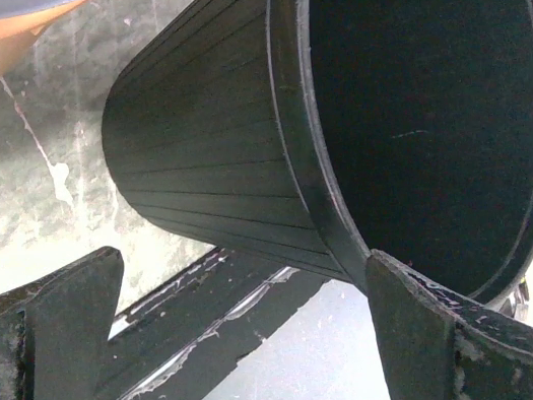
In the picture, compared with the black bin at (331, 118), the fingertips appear lower.
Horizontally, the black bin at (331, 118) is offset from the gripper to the right.
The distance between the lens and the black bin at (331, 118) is 15.0 inches.
